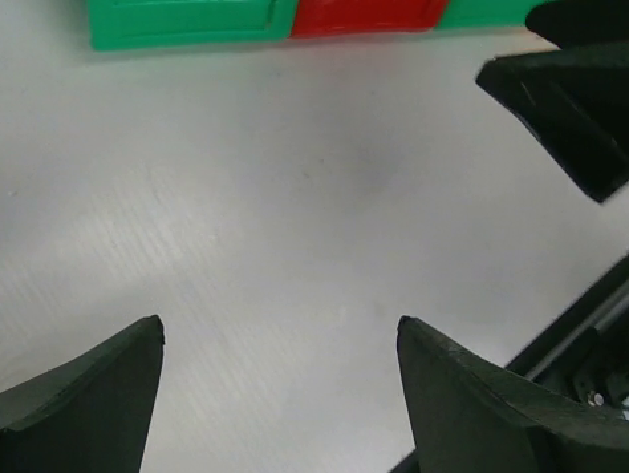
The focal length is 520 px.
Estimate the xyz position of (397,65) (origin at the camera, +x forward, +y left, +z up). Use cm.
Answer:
(41.0, -6.3, 13.0)

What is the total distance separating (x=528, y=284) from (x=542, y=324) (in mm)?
42

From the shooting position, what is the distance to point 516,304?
46.7 cm

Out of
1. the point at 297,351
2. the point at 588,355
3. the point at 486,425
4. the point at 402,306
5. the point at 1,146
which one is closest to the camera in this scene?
the point at 486,425

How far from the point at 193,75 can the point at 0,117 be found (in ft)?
0.378

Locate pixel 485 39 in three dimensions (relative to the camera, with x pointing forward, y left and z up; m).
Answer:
(0.455, -0.143, 0.165)

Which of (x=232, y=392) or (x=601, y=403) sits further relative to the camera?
(x=601, y=403)

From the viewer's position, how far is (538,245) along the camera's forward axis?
1.579 ft

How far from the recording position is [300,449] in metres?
0.360

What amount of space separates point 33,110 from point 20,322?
119mm

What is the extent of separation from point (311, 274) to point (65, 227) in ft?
0.536

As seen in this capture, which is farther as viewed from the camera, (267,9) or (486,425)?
(267,9)

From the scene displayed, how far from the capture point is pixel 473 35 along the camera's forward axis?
1.470 ft

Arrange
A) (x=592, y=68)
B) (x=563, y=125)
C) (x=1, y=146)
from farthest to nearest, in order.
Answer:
(x=1, y=146)
(x=563, y=125)
(x=592, y=68)

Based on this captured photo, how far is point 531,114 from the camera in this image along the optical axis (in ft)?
0.793

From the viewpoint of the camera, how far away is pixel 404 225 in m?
0.409

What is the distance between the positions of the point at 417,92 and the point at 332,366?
22.1cm

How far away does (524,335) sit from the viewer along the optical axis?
0.472m

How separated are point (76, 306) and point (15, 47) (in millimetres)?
148

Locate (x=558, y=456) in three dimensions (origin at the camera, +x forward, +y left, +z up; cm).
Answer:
(6.4, -3.0, -2.7)

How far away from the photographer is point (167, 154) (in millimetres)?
323

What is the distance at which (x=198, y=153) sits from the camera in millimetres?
332

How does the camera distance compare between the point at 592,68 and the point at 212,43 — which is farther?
the point at 212,43
